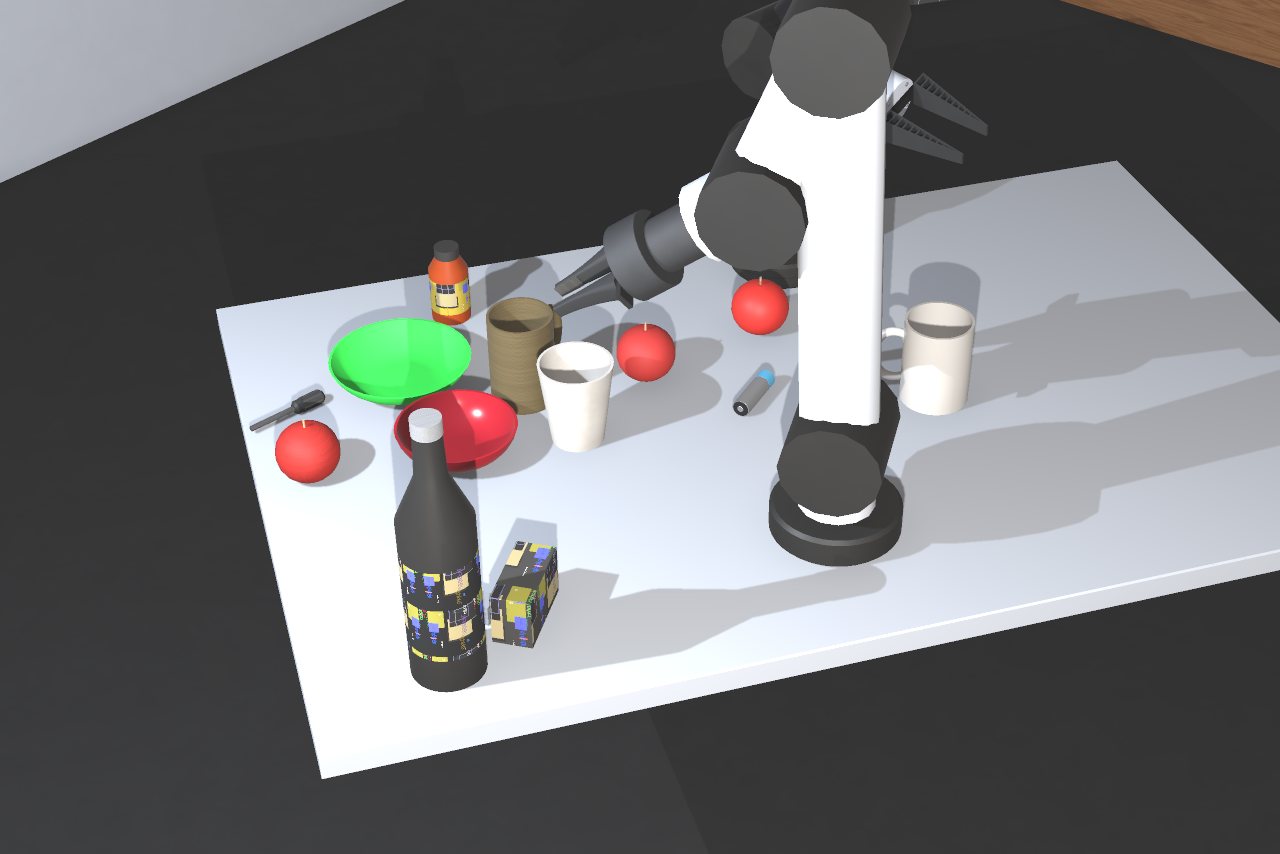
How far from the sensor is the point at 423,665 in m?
1.934

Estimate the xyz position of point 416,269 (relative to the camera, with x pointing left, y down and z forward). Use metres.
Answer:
(0.453, -0.319, 4.085)

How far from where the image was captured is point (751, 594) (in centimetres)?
205.6

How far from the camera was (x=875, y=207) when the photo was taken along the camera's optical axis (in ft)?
6.177

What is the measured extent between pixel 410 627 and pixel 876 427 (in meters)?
0.509

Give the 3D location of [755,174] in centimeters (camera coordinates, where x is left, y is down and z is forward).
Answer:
(-10.7, -23.4, 186.4)

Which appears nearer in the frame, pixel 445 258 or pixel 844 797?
pixel 445 258

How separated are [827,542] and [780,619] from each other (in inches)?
3.98

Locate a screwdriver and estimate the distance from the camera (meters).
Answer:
(295, 407), 2.309 meters

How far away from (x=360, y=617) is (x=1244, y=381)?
106.2 centimetres

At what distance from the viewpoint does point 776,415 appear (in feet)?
7.560

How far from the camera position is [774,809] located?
2891 millimetres

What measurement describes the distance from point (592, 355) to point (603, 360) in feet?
0.054

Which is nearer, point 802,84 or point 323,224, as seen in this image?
point 802,84

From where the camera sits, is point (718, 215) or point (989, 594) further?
point (989, 594)

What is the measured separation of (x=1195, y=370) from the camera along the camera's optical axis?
2.364 metres

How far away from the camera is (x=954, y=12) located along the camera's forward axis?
5023 mm

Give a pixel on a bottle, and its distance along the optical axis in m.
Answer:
(439,567), 1.854 m

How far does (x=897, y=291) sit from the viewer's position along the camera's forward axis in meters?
2.511
